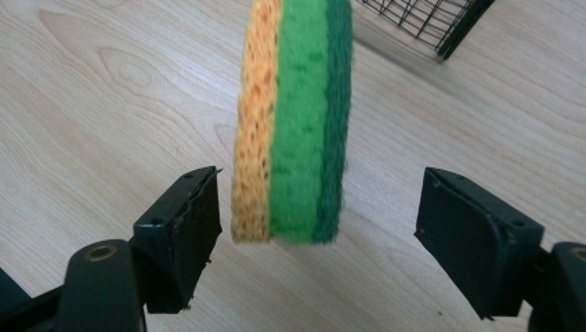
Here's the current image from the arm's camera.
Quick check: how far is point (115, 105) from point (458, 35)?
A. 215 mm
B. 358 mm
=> A
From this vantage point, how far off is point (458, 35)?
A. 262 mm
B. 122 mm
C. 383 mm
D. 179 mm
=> D
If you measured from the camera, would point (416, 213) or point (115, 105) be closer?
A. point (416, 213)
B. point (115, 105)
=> A
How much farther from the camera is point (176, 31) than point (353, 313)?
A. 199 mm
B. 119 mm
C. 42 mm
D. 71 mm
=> C
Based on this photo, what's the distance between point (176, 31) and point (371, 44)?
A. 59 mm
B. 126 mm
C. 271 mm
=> B
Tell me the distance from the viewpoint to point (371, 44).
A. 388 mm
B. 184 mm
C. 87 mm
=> B
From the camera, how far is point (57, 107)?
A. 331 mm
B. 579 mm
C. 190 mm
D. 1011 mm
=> C
